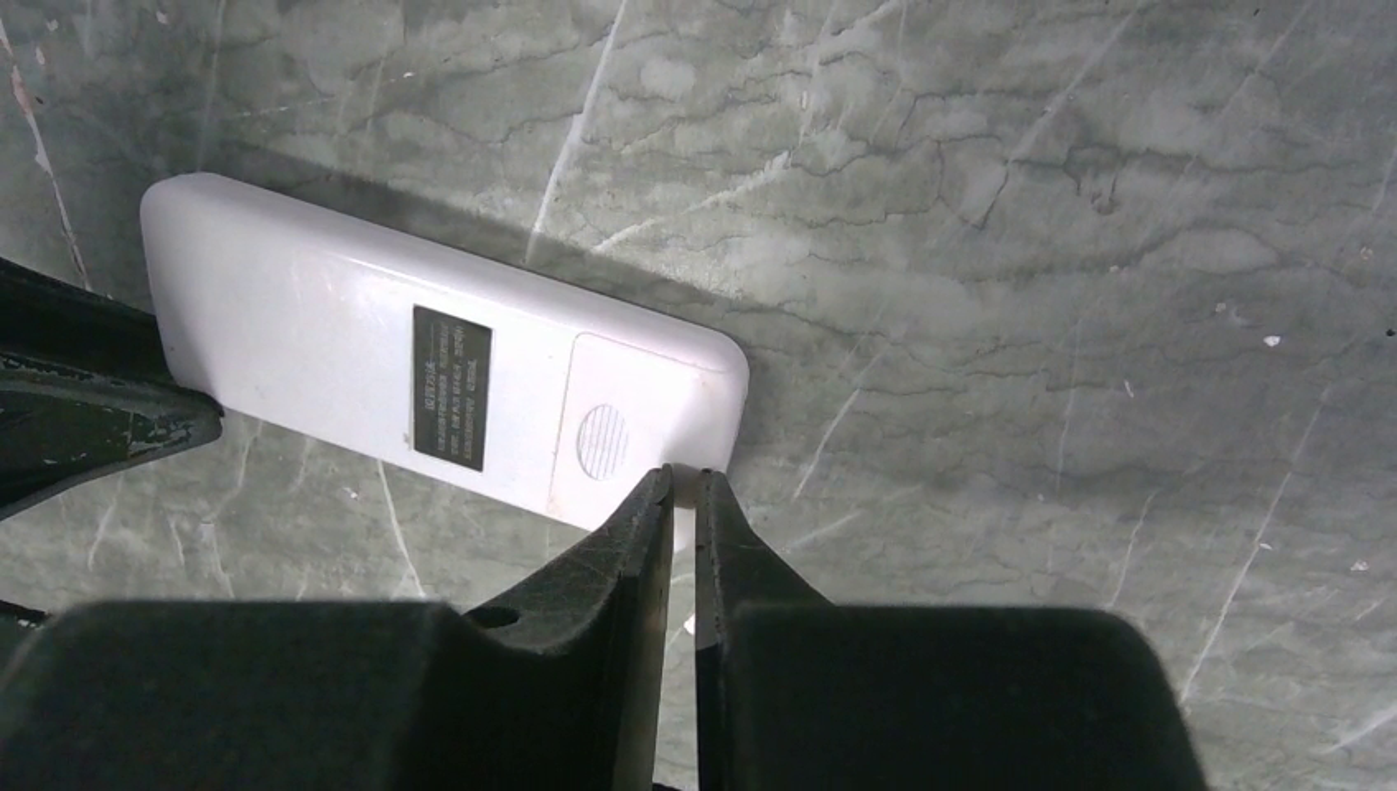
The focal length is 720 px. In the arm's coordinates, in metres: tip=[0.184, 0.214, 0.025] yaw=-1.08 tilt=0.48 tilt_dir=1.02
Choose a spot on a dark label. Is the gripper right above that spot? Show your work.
Dark label: at (448, 338)
Where the gripper would land: (706, 439)
Error right in the picture: about -0.049 m
Error up in the picture: about 0.027 m
Picture right, in the arm's axes = (cos(yaw), sin(yaw)) = (cos(-1.08), sin(-1.08)) = (0.471, -0.882)
Picture up, in the arm's axes = (-sin(yaw), cos(yaw)) = (0.882, 0.471)
Move = error right * picture right + error up * picture up = -0.049 * (0.471, -0.882) + 0.027 * (0.882, 0.471) = (0.001, 0.056) m
New position = tip + move = (0.184, 0.214) + (0.001, 0.056) = (0.185, 0.270) m
Distance to move = sqrt(0.001^2 + 0.056^2) = 0.056 m
Lined up (within 0.02 m)? 0.056 >= 0.02, so no
